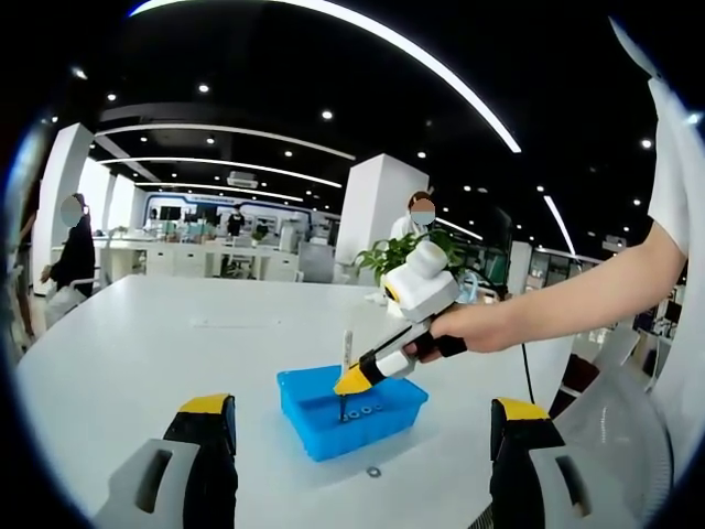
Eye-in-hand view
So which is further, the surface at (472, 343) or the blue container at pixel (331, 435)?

surface at (472, 343)

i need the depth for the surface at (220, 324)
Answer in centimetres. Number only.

48.7

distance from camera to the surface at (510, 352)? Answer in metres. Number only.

0.607

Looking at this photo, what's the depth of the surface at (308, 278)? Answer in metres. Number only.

2.736

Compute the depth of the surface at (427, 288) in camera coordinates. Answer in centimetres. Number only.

23.8

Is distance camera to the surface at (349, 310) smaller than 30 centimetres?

no

